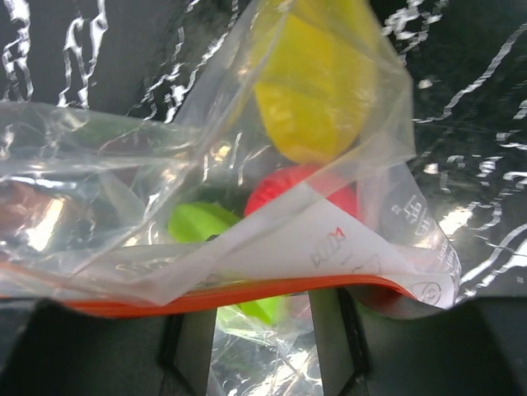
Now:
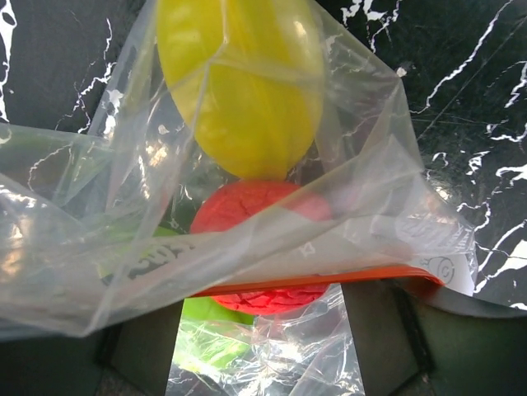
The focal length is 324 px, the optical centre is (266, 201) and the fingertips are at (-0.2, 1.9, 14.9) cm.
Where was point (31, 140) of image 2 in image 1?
[105, 125]
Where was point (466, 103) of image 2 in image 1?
[482, 113]
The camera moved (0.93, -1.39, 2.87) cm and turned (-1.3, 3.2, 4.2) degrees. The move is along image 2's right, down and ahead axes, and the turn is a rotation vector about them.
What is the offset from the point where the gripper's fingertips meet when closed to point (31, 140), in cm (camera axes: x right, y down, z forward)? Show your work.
Same point in image 1: (105, 125)
Lens distortion: small
Corrected for the turn = (105, 125) rotated by (1.3, -3.2, -4.2) degrees = (75, 128)
Disparity in x = 75 − 31 = 44 px
Pixels from centre = 75 − 266 = -191 px
Depth = (focal length × move right − pixels from centre × move ahead) / disparity = (324 × 0.93 − (-191) × 2.87) / 44 = (301.32 − (-548.17)) / 44 = 849.49 / 44 = 19.3 cm
Right of the camera ≈ -14.2 cm
Down from the camera ≈ -3.7 cm
Offset = (right, down, depth) − fingertips = (-14.2, -3.7, 19.3) − (-0.2, 1.9, 14.9) = (-14.0, -5.6, 4.4) cm
Would closing now pinch that exact spot? no
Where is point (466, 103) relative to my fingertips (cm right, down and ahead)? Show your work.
Same point in image 1: (482, 113)
Lens distortion: small
Corrected for the turn = (482, 113) rotated by (1.3, -3.2, -4.2) degrees = (451, 94)
Disparity in x = 451 − 466 = -15 px
Pixels from centre = 451 − 266 = 185 px
Depth = (focal length × move right − pixels from centre × move ahead) / disparity = (324 × 0.93 − 185 × 2.87) / (-15) = (301.32 − 530.95) / (-15) = -229.63 / (-15) = 15.3 cm
Right of the camera ≈ 9.6 cm
Down from the camera ≈ -4.7 cm
Offset = (right, down, depth) − fingertips = (9.6, -4.7, 15.3) − (-0.2, 1.9, 14.9) = (9.8, -6.6, 0.4) cm
Would closing now pinch that exact spot? no
